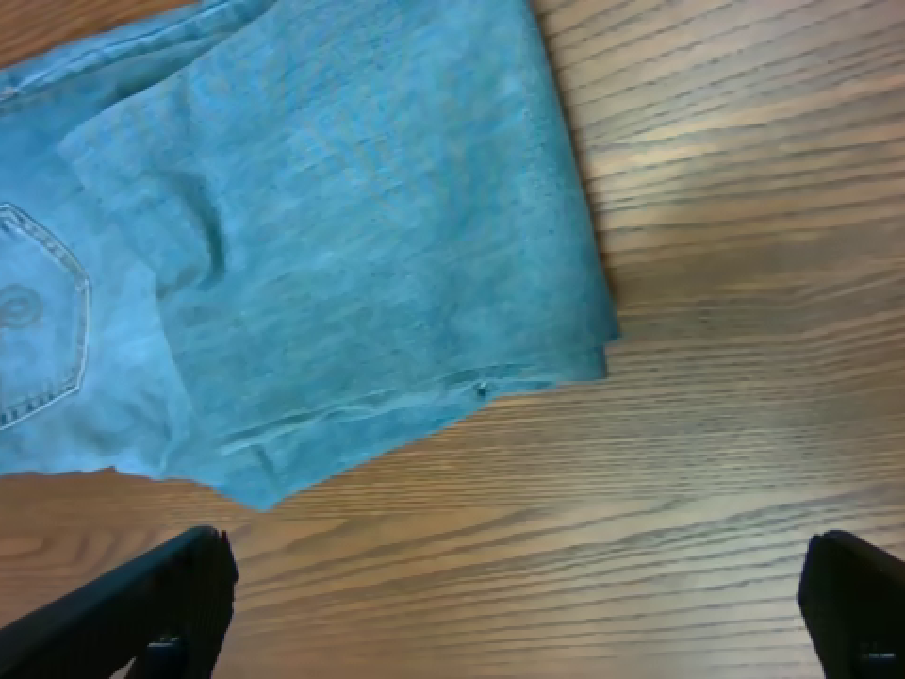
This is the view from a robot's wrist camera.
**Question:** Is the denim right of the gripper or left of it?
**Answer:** left

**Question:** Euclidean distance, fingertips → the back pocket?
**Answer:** About 0.428 m straight-line.

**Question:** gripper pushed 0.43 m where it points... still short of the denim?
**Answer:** No.

